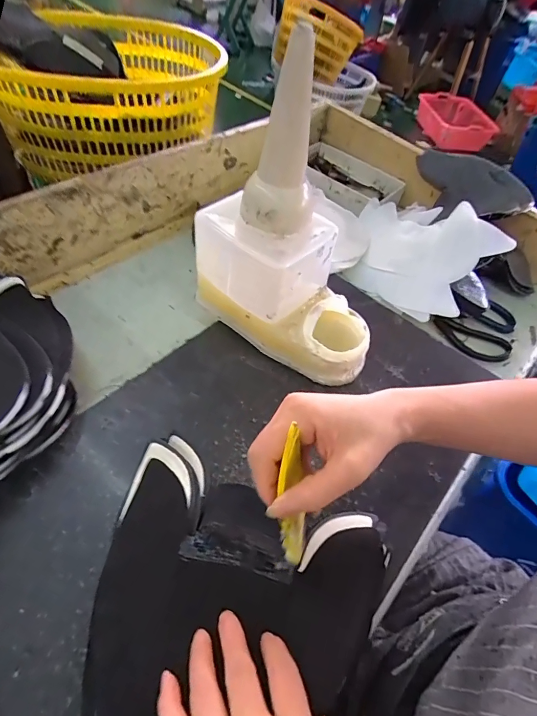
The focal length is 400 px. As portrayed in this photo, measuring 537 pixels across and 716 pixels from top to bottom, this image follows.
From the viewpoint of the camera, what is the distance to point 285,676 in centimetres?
22.9

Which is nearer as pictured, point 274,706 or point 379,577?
point 274,706

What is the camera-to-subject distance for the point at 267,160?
0.35 m

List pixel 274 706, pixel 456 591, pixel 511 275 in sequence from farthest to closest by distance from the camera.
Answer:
pixel 511 275
pixel 456 591
pixel 274 706

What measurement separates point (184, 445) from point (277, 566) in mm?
124

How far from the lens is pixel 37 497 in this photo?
0.33 metres

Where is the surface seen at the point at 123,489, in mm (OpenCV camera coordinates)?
(-122, 111, 337)

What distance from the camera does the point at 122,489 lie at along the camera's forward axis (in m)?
0.34

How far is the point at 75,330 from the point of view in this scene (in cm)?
46.8

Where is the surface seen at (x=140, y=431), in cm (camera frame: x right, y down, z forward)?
(-11.9, 6.9, 37.4)

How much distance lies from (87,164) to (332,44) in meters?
1.87

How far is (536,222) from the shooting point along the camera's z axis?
600mm

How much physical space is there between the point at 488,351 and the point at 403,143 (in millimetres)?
376

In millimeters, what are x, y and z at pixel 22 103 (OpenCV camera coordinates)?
(-557, -577, 909)

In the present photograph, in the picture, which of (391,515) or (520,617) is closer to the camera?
(520,617)

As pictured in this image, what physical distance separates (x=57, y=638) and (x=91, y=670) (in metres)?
0.04

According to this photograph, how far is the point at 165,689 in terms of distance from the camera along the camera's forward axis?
24.1cm

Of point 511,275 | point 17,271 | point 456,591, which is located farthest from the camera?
point 511,275

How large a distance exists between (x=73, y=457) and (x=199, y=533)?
5.26 inches

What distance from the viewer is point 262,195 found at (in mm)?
372

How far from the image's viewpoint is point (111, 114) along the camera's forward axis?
0.94 metres

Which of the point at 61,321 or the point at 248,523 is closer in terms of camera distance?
the point at 248,523

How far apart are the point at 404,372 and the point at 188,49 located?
1.22 m
